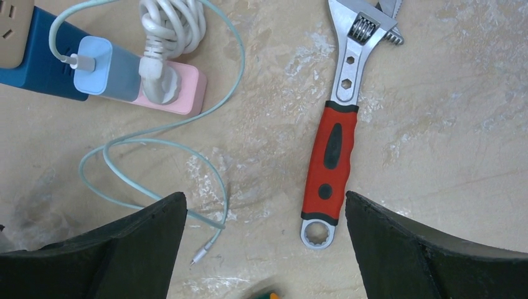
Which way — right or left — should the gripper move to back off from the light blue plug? right
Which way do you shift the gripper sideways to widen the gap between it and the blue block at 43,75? right
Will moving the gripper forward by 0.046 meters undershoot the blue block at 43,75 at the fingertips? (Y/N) Y.
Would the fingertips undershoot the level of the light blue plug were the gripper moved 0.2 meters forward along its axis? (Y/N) N.
